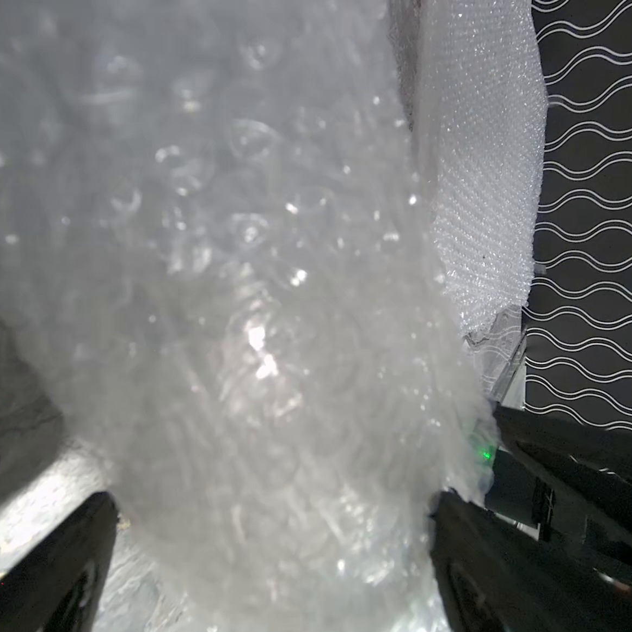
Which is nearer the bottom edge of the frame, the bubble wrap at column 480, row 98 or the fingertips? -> the fingertips
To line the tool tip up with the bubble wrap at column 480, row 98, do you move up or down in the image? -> up
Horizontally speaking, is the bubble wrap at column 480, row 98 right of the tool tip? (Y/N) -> Y
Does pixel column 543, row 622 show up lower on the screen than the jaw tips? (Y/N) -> Y
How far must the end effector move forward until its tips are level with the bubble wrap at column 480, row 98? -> approximately 28.2 centimeters
